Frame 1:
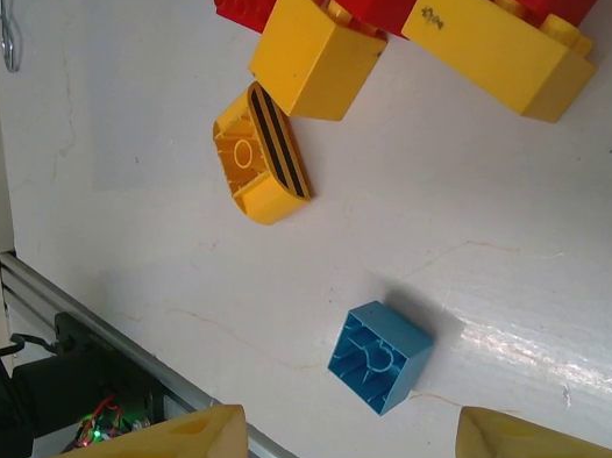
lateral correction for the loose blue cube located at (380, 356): right
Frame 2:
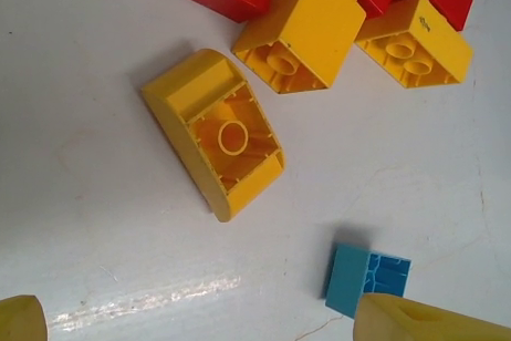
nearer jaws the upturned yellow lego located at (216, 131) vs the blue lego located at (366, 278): the upturned yellow lego
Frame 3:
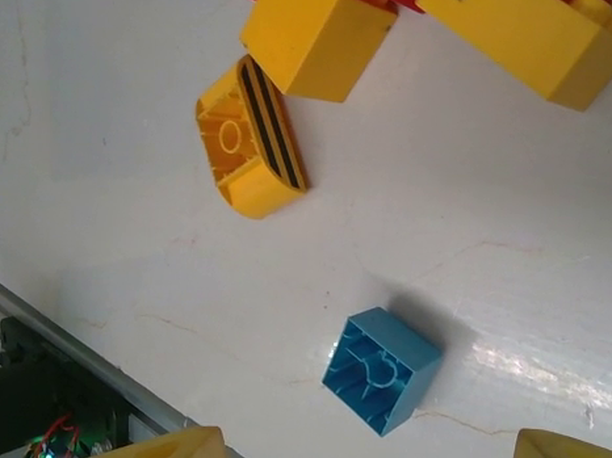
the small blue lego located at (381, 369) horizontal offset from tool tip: right 0.5 cm
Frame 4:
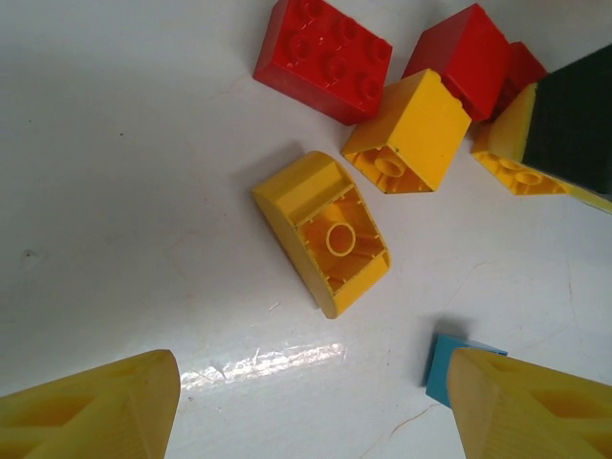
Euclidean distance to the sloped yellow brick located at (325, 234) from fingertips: 5.7 cm
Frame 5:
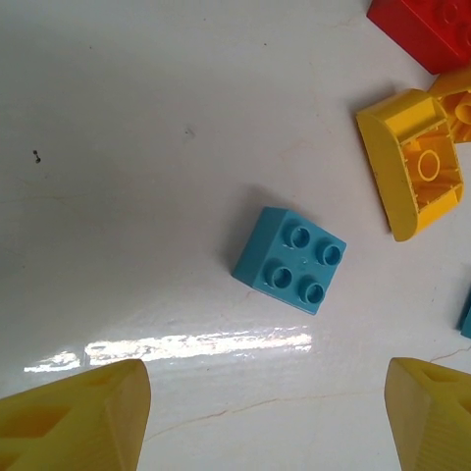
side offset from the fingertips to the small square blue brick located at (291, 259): right 1.0 cm
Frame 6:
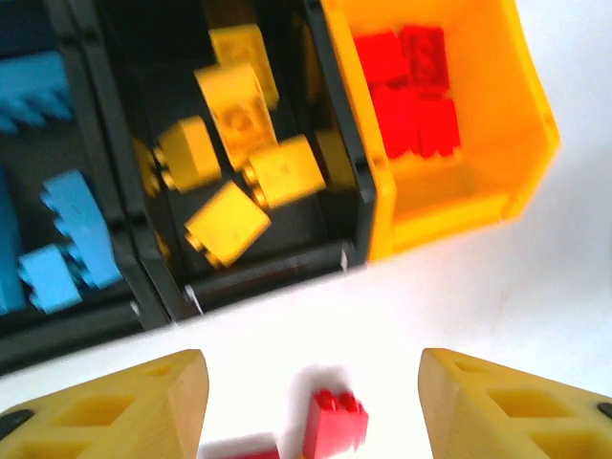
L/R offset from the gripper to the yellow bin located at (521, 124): right 13.1 cm
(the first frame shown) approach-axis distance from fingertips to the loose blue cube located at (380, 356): 8.7 cm
